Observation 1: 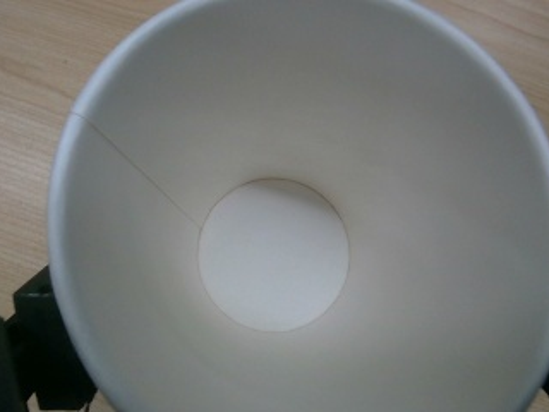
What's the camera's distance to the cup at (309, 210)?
About 5.5 inches.
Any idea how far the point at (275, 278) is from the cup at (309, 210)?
The distance is about 1.1 inches.
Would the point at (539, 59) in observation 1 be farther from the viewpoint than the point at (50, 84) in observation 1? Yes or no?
yes
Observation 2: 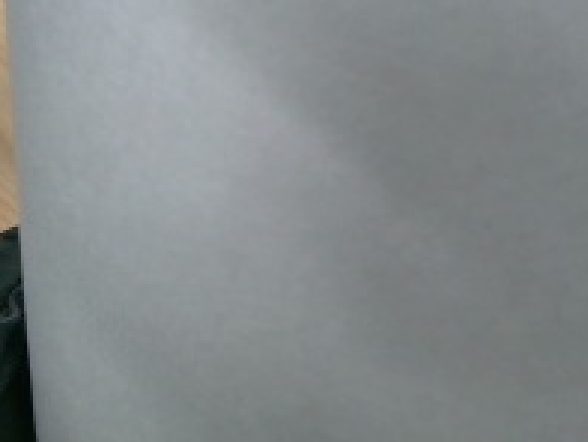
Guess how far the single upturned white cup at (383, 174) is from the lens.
About 1.8 inches.
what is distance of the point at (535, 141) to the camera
The camera is 1.8 inches from the point at (535, 141).
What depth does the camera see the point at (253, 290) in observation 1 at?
It's about 5.2 inches away.
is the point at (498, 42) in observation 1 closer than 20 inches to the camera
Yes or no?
yes
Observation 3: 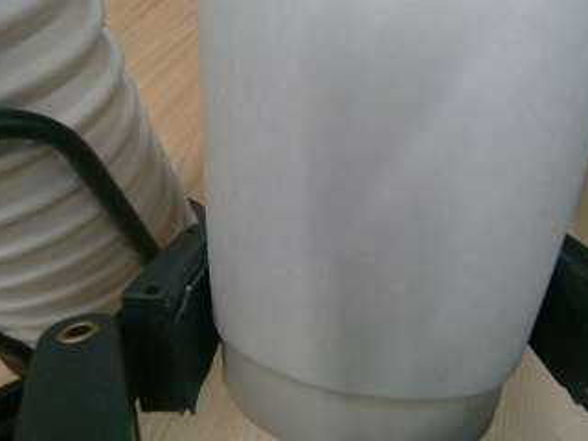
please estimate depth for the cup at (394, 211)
It's roughly 2.0 inches from the lens.
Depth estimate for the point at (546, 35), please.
Approximately 1.7 inches.
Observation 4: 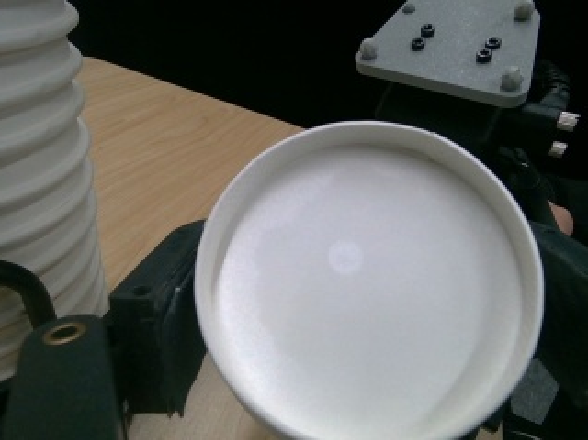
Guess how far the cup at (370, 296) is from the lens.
Estimated at 2.8 inches.
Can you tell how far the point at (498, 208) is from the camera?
Estimated at 2.8 inches.
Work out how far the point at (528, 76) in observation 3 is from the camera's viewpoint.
Looks like 1.8 inches.
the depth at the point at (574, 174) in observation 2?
About 1.9 inches from the camera.
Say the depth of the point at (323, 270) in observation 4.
It's roughly 2.9 inches from the lens.
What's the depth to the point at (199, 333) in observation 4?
The depth is 3.3 inches.
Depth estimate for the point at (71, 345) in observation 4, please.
I'd say 2.5 inches.
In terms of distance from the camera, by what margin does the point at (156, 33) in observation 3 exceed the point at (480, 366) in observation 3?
11.5 inches, approximately.
